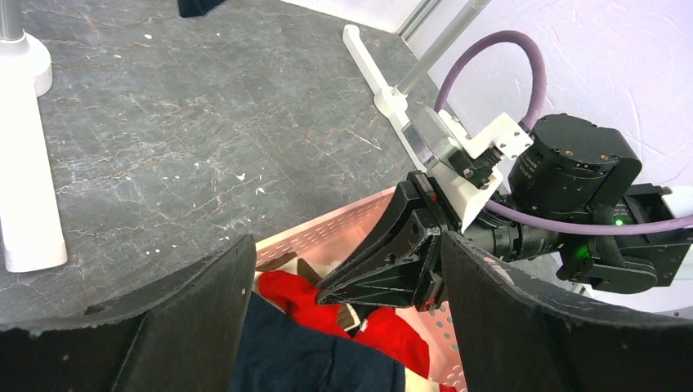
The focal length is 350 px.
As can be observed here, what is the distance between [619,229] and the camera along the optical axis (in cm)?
23.7

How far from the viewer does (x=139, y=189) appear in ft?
1.010

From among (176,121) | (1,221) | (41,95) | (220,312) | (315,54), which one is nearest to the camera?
(220,312)

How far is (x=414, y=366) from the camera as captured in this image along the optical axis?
0.339m

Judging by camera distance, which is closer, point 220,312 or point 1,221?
point 220,312

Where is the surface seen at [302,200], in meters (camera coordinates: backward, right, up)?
(-0.414, -0.058, -0.004)

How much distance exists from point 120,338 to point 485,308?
0.284 ft

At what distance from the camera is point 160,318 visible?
0.242 feet

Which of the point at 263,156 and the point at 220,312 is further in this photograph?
the point at 263,156

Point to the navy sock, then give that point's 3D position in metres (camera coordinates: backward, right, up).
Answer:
(310, 359), at (-0.285, -0.033, -0.132)

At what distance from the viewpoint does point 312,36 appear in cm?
63.0

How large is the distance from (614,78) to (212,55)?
704 mm

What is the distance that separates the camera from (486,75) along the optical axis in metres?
0.813

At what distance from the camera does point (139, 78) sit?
1.208 ft

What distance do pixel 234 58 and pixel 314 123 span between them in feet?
0.449

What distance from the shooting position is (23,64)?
10.90 inches

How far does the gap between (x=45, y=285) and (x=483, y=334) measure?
283 millimetres

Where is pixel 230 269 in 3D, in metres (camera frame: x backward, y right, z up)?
(-0.115, -0.040, -0.024)
